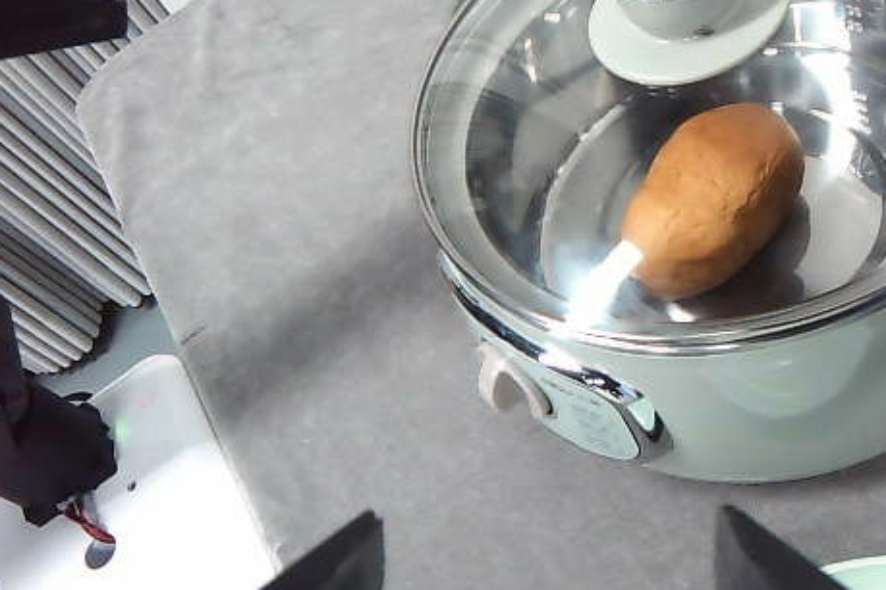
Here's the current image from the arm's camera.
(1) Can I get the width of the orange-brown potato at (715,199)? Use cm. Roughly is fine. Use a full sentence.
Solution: A grasp on the orange-brown potato at (715,199) requires a jaw opening of about 6cm.
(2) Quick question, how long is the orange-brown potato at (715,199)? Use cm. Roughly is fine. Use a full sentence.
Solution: Judging from the image, the orange-brown potato at (715,199) is about 9cm long.
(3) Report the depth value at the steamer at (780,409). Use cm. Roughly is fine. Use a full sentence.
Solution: The depth of the steamer at (780,409) is 30cm.
